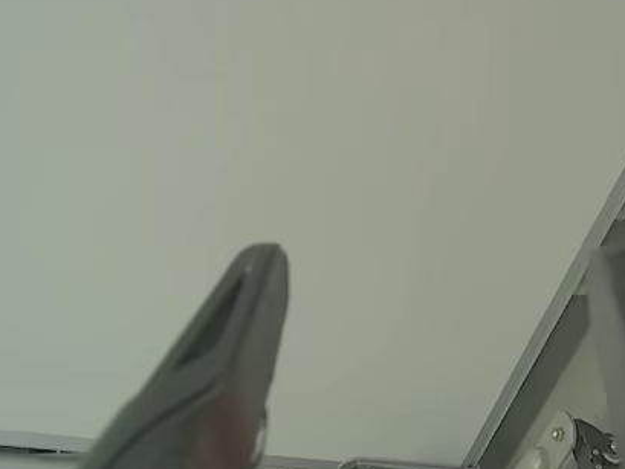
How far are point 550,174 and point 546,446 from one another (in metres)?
0.292

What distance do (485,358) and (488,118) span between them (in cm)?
31.0

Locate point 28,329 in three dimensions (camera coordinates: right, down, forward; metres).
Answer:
(-0.278, 0.094, 0.788)

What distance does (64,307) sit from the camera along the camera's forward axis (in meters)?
0.776

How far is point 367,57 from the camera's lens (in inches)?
25.02

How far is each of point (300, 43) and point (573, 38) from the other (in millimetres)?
238

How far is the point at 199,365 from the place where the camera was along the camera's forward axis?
9.1 cm

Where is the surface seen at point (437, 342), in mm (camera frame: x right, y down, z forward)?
(142, 122, 834)

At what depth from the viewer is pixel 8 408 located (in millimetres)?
852

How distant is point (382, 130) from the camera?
677 mm

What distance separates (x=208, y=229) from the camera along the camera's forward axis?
28.82 inches

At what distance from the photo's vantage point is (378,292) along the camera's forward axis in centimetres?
78.8

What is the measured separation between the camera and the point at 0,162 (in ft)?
2.225

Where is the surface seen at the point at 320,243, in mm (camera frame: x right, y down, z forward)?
(10, 10, 749)

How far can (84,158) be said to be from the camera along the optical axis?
68.1 centimetres

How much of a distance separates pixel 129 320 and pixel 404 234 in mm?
292
